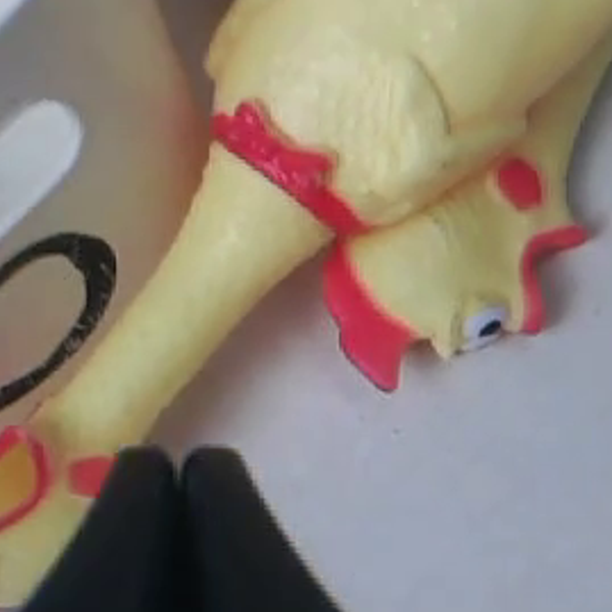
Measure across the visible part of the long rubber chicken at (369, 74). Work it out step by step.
Real size ≈ 7.9 cm
Opposite edges: (234, 0), (506, 149)
Apparent size = √((506 - 234)² + (149 - 0)²) = 310 px
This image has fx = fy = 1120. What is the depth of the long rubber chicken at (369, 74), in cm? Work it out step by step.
Distance from the camera = focal length · real size / apparent size = 1120 · 7.9 / 310 = 28.5 cm
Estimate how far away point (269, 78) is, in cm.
28.1
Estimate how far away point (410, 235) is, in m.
0.298
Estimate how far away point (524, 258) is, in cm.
30.7
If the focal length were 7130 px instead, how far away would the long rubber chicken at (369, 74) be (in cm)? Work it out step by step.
Distance from the camera = focal length · real size / apparent size = 7130 · 7.9 / 310 = 181.7 cm
